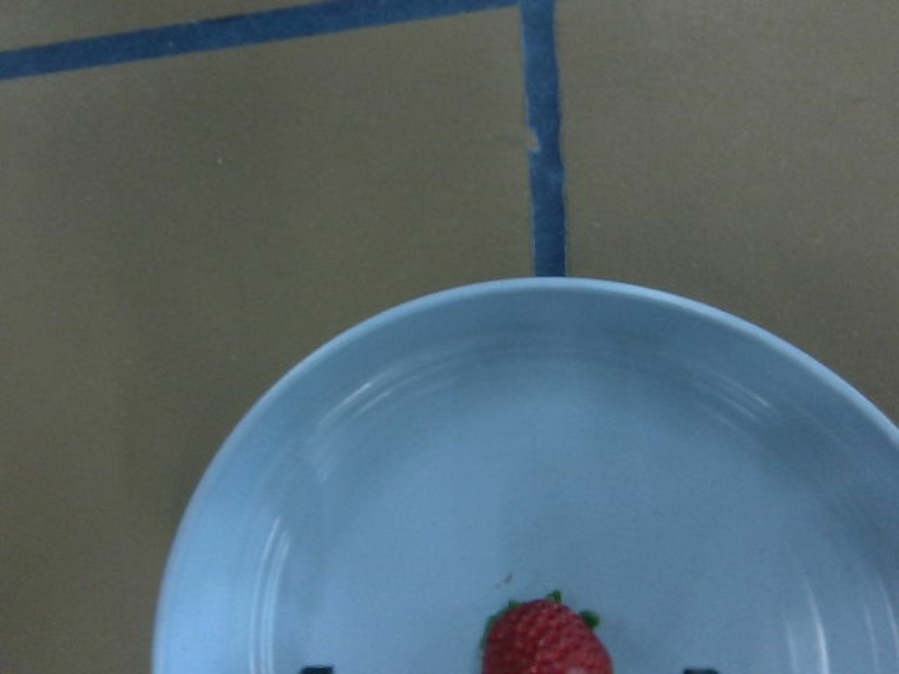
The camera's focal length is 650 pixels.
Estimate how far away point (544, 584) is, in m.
0.171
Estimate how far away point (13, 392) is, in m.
0.206
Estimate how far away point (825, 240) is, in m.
0.167
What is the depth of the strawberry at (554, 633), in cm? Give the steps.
Actual span ≈ 2.8 cm
Edge pixels: (485, 633), (593, 633)
Span in the image = 593 - 485 = 108 px
Distance = focal length * actual span / span in the image = 650 * 2.8 / 108 = 16.9 cm
